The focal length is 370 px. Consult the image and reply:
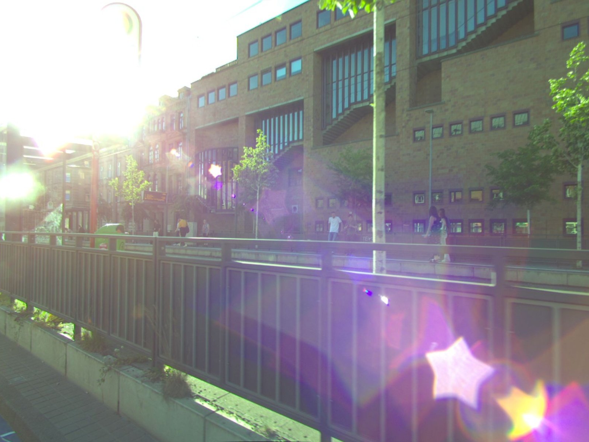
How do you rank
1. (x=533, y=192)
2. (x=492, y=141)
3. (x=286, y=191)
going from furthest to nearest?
(x=286, y=191), (x=492, y=141), (x=533, y=192)

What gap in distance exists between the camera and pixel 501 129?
23.6m

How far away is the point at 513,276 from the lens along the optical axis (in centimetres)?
981

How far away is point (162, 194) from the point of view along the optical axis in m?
45.4

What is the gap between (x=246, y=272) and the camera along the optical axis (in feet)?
36.9

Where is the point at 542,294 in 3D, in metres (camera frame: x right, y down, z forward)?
(4.41, 1.28, 6.92)

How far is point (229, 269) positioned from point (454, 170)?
19.0 m

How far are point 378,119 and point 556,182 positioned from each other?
78.0ft

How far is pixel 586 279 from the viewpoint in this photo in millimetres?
8965

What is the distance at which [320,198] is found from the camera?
31.6 m

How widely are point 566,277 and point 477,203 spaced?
1621 centimetres

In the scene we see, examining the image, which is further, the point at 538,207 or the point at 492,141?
the point at 492,141

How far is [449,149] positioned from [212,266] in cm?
1906

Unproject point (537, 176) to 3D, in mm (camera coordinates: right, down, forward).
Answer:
(12100, -2134, 19297)

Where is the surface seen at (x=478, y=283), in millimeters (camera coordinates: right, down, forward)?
(4631, 1545, 9661)

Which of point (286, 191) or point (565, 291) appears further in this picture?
point (286, 191)

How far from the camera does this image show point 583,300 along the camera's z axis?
7091 millimetres

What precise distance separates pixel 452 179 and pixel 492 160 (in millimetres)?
2566

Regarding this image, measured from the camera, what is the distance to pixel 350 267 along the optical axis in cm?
1257

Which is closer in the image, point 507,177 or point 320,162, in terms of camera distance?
point 507,177

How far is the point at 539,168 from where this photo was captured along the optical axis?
20163 mm

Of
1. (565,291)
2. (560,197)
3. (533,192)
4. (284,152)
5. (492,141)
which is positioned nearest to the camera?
(565,291)

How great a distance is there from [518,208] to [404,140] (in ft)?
27.9
